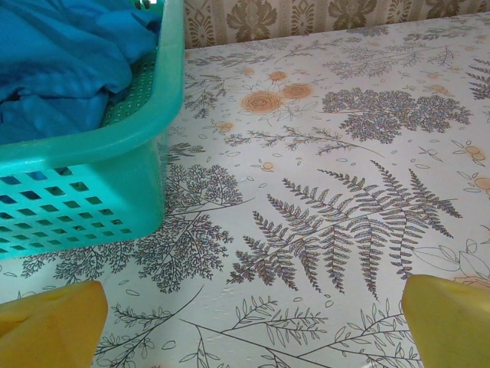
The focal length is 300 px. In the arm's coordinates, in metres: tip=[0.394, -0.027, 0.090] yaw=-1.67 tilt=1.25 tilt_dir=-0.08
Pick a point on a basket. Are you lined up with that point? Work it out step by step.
Basket: pixel (84, 189)
Spot straight below the gripper: (262, 362)
Offset right in the picture ≈ -0.079 m
Offset up in the picture ≈ 0.055 m
Picture right, in the arm's axes = (cos(yaw), sin(yaw)) = (cos(-1.67), sin(-1.67)) = (-0.099, -0.995)
Picture up, in the arm's axes = (-sin(yaw), cos(yaw)) = (0.995, -0.099)
Move = offset right × picture right + offset up × picture up = -0.079 × (-0.099, -0.995) + 0.055 × (0.995, -0.099) = (0.063, 0.073) m
Target = tip + move = (0.394, -0.027) + (0.063, 0.073) = (0.457, 0.046) m
Length of the move = √(0.063² + 0.073²) = 0.096 m
Lined up (within 0.02 m)? 0.096 ≥ 0.02, so no
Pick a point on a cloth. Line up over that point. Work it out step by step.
Cloth: pixel (69, 51)
Spot straight below the gripper: (262, 362)
Offset right in the picture ≈ -0.146 m
Offset up in the picture ≈ 0.206 m
Picture right, in the arm's axes = (cos(yaw), sin(yaw)) = (cos(-1.67), sin(-1.67)) = (-0.099, -0.995)
Picture up, in the arm's axes = (-sin(yaw), cos(yaw)) = (0.995, -0.099)
Move = offset right × picture right + offset up × picture up = -0.146 × (-0.099, -0.995) + 0.206 × (0.995, -0.099) = (0.219, 0.125) m
Target = tip + move = (0.394, -0.027) + (0.219, 0.125) = (0.613, 0.098) m
Length of the move = √(0.219² + 0.125²) = 0.252 m
Lined up to begin with (within 0.02 m)? 0.252 ≥ 0.02, so no
